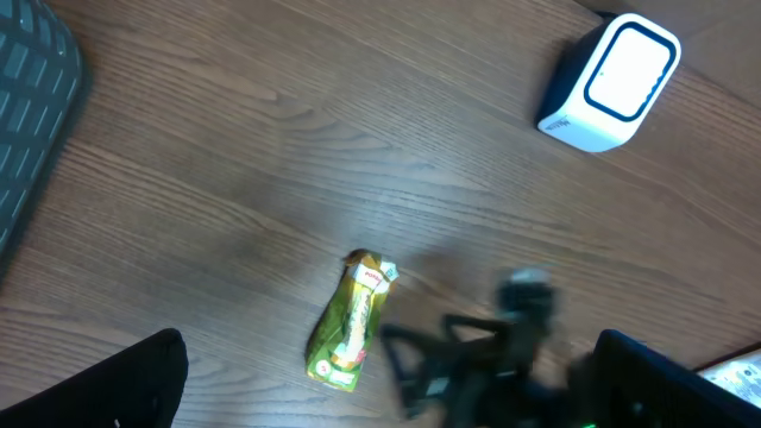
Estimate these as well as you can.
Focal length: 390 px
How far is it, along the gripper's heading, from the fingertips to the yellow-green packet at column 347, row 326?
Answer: 220 millimetres.
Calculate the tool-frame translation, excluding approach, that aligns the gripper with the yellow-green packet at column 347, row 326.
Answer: Left: 34 millimetres; down: 191 millimetres.
